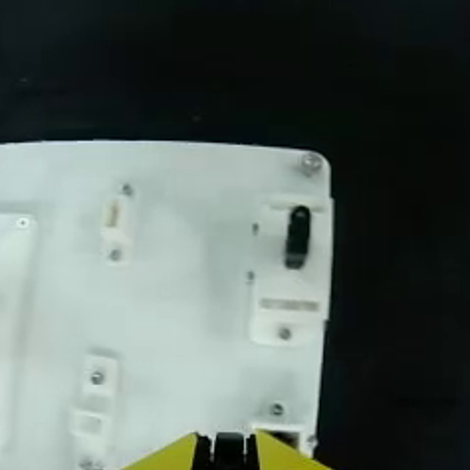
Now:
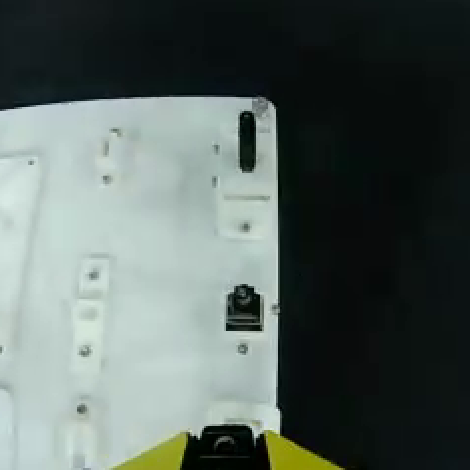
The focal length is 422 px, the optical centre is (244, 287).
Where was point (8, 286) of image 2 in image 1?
[1, 377]
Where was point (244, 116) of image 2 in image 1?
[298, 212]
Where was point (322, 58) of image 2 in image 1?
[384, 98]
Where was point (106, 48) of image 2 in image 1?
[120, 69]
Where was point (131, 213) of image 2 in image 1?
[144, 302]
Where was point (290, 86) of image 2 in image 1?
[346, 135]
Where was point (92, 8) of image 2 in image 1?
[106, 16]
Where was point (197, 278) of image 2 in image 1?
[222, 393]
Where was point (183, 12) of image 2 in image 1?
[216, 26]
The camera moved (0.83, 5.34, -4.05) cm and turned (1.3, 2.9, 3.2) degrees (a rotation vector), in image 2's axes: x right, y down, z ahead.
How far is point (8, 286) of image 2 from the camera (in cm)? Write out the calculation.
In image 1: (1, 377)
Lens distortion: too large to triangulate
Estimated depth: about 20.3 cm
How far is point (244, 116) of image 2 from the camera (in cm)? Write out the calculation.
In image 1: (298, 212)
Lens distortion: too large to triangulate
Estimated depth: about 17.5 cm
